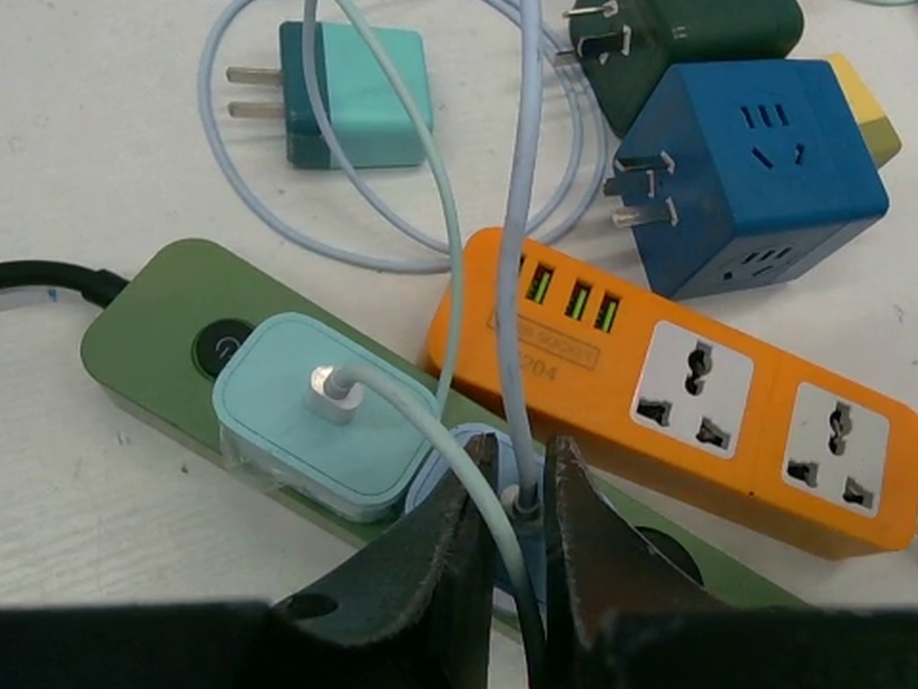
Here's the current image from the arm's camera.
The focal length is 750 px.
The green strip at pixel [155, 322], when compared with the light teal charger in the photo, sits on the left.
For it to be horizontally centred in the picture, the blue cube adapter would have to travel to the left.
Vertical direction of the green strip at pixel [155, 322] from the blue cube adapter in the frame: down
